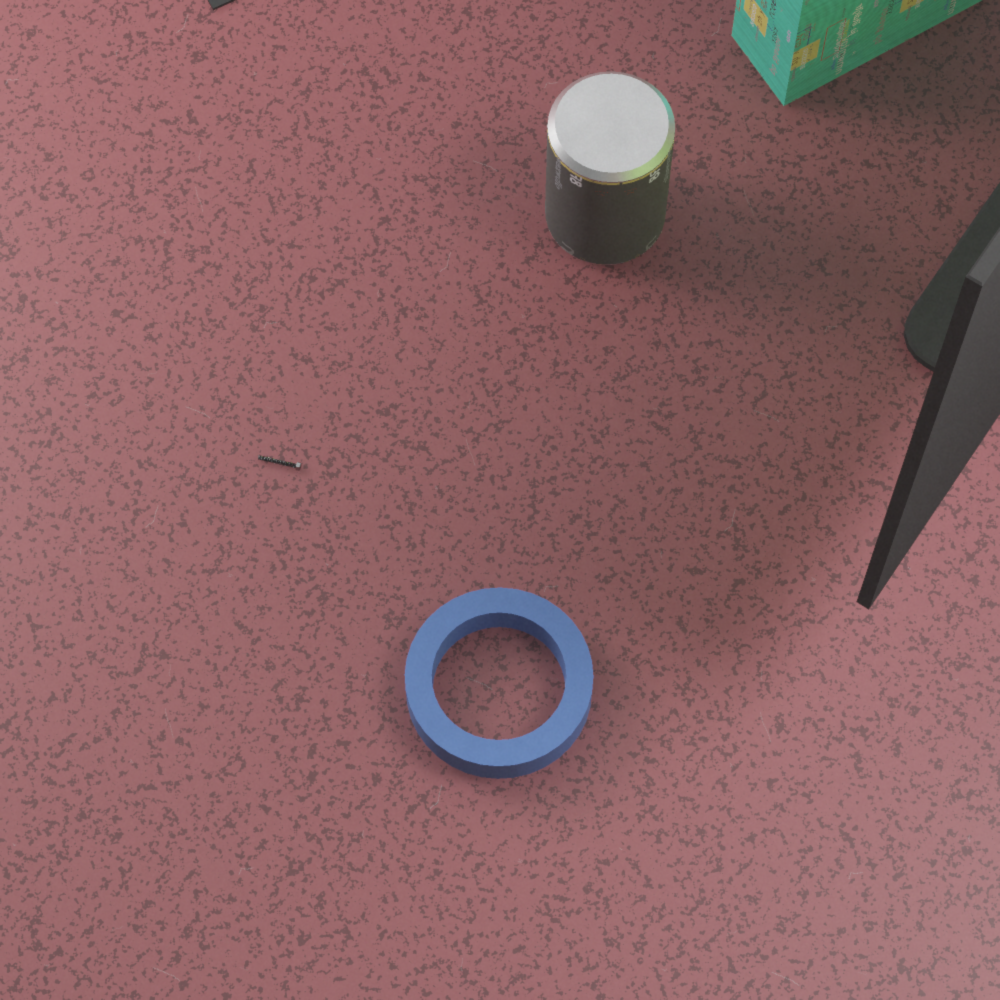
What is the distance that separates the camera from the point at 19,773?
1.546 meters

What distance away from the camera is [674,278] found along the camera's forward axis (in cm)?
166.8

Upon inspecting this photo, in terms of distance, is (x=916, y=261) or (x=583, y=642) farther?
(x=916, y=261)

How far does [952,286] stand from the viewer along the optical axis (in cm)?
165.5

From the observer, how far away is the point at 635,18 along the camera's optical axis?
68.52 inches

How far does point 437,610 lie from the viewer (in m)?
1.559

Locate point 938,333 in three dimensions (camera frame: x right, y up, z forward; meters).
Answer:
(0.263, 0.100, 1.642)

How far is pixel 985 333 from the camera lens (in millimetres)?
1226

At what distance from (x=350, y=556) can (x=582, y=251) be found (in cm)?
23.7

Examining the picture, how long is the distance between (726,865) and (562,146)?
0.421 metres

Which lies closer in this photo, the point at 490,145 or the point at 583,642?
the point at 583,642

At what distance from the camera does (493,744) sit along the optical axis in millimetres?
1527

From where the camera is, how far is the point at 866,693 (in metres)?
1.564

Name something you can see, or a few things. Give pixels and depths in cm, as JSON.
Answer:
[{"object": "can", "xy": [608, 167], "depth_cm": 157.2}]

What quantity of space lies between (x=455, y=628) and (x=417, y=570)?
2.16 inches

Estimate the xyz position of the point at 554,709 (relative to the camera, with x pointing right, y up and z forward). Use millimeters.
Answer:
(31, -119, 1561)

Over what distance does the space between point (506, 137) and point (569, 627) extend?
33.7 centimetres
